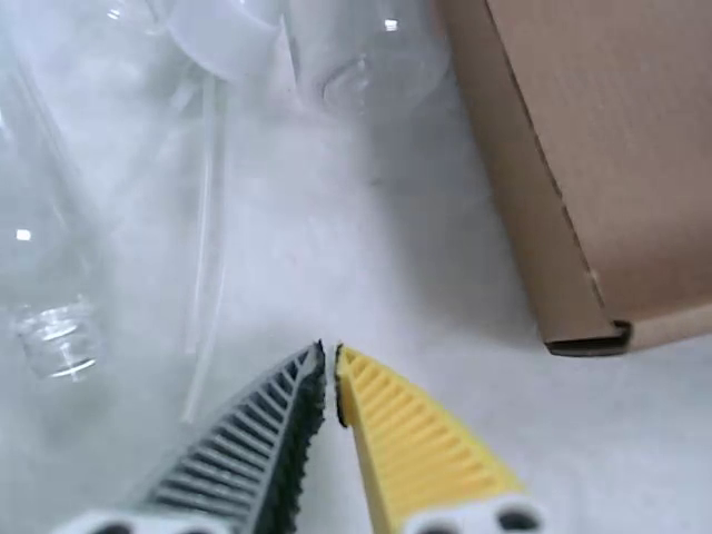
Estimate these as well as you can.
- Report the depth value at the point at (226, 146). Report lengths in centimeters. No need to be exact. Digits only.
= 16
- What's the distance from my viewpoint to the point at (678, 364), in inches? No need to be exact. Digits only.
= 6
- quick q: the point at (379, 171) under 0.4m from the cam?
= Yes.
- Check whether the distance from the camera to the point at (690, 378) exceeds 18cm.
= No.
